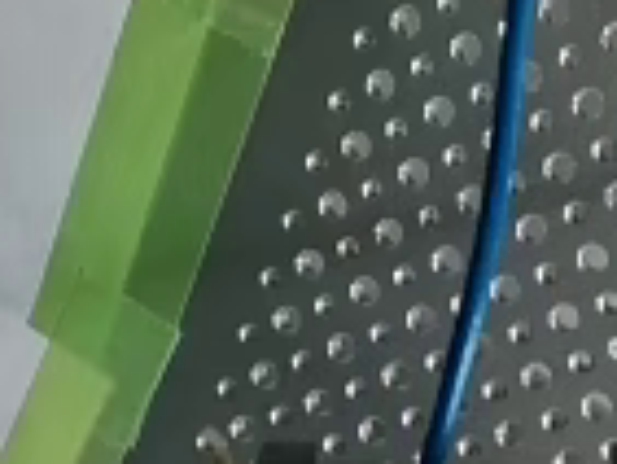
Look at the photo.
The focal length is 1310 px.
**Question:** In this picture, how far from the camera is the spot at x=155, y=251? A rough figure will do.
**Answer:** 43 centimetres.

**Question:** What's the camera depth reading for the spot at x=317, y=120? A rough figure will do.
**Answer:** 41 centimetres.

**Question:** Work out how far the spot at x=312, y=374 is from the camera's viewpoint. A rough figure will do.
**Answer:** 42 centimetres.

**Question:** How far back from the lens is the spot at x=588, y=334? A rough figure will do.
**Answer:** 38 centimetres.

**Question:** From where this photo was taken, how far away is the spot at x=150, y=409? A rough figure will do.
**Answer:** 44 centimetres.

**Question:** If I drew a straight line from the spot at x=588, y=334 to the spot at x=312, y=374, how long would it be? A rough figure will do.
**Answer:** 9 centimetres.

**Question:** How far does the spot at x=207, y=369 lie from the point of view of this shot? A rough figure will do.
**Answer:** 43 centimetres.

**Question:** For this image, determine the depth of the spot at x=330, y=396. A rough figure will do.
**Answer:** 42 centimetres.

